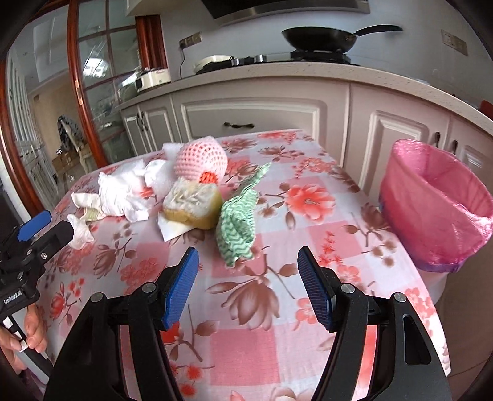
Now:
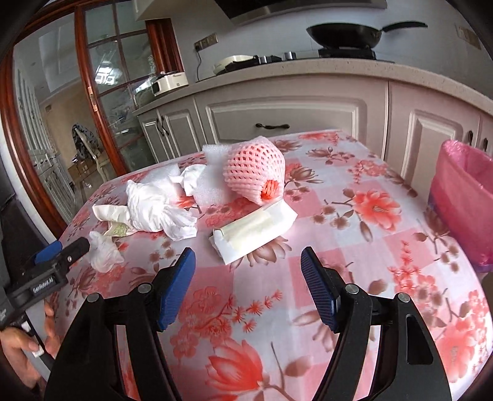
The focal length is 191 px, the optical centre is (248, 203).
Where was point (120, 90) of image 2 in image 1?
[106, 84]
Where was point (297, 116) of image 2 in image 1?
[262, 116]
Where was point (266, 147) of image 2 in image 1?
[209, 145]
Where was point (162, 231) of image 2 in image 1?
[124, 215]
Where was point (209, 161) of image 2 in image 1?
[168, 157]
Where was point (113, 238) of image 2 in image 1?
[87, 222]
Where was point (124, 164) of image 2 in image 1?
[105, 157]
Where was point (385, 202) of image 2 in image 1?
[319, 195]
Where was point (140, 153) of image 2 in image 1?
[122, 146]
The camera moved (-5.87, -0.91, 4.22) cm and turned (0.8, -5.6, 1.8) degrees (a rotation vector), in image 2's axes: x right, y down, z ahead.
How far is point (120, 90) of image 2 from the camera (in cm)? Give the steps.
Match in image 1: (106, 84)
Lens distortion: too large to triangulate
Estimated depth ~ 109.5 cm
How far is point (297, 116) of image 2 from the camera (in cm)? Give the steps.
Match in image 1: (262, 116)
Lens distortion: too large to triangulate
Estimated depth ~ 51.7 cm
